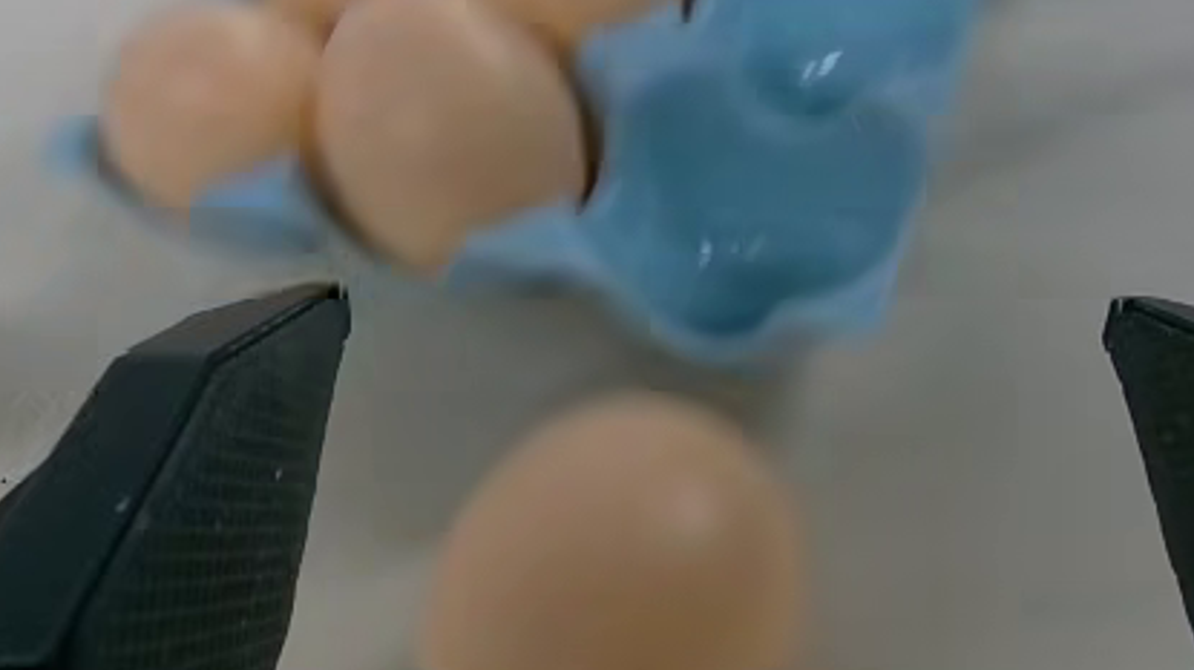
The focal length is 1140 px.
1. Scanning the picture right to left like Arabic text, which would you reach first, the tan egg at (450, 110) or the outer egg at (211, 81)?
the tan egg
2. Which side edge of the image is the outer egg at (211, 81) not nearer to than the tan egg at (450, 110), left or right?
right
